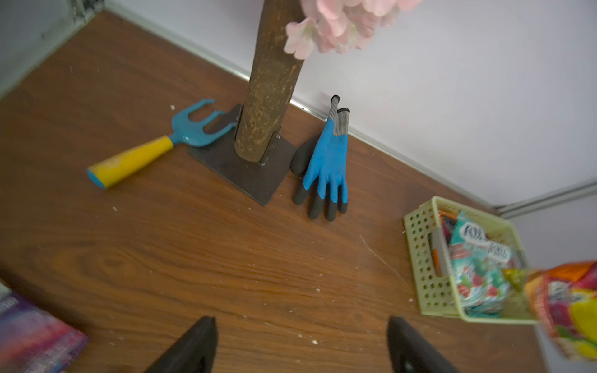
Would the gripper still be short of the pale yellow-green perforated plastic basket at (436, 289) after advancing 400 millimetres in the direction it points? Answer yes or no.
No

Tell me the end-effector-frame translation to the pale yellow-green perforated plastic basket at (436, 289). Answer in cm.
right by 24.6 / down by 21.0 / forward by 20.7

